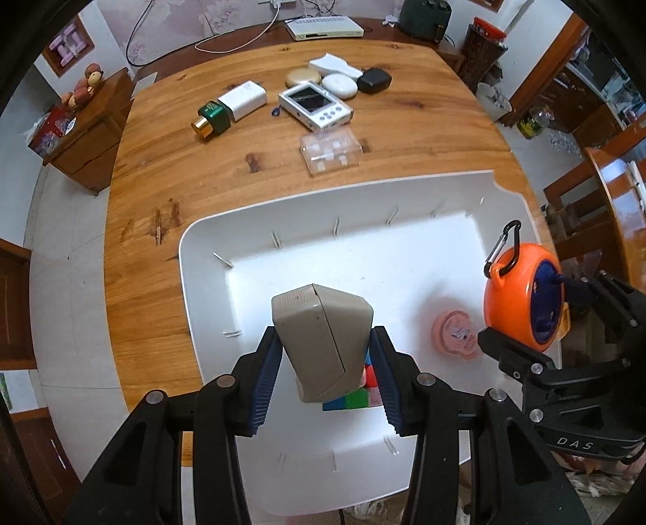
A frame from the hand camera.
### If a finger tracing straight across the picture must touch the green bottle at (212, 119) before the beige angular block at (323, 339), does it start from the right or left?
left

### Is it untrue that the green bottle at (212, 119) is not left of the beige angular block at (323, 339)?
yes

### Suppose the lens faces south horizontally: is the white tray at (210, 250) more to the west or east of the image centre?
east

